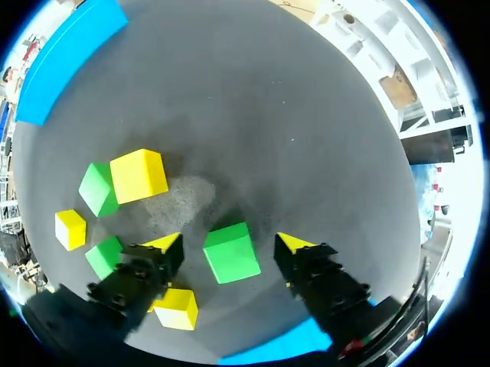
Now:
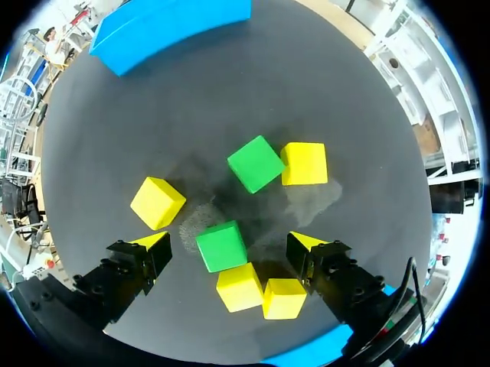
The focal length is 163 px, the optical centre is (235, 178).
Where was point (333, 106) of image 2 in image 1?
[187, 88]
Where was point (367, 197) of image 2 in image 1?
[255, 193]
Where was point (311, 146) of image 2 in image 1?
[123, 163]
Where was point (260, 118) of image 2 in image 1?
[112, 139]
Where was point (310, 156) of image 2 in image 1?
[123, 174]
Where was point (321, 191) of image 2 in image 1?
[176, 199]
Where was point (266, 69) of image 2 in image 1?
[120, 83]
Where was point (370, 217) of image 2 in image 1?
[270, 218]
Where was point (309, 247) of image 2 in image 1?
on the gripper
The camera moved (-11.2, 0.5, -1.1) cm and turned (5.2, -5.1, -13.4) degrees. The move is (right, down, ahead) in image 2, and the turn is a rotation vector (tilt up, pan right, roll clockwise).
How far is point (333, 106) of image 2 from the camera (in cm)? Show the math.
Same point in image 1: (187, 88)
Lens distortion: too large to triangulate
Depth: about 13.2 cm
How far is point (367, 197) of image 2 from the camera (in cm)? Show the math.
Same point in image 1: (255, 193)
Lens distortion: too large to triangulate
Depth: about 12.3 cm
